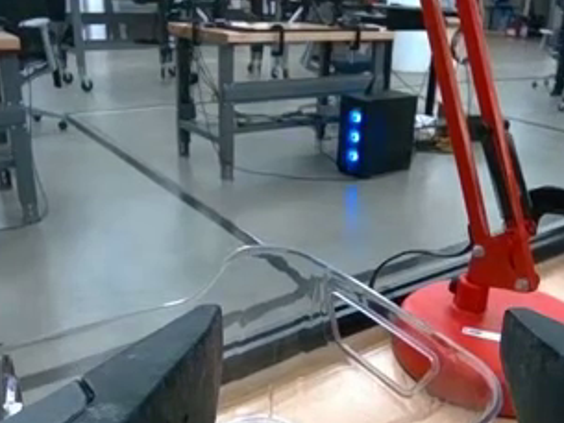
the spot at [108, 172] / the spot at [516, 100] distance (cm):
309
3D dist the spot at [320, 43] to the spot at [514, 19] (cm):
221
the spot at [222, 156] depth (from camera) (cm):
354
the spot at [152, 87] camera range (cm):
504
the spot at [61, 132] depth value (cm):
434
measured depth of the spot at [514, 19] (cm):
475
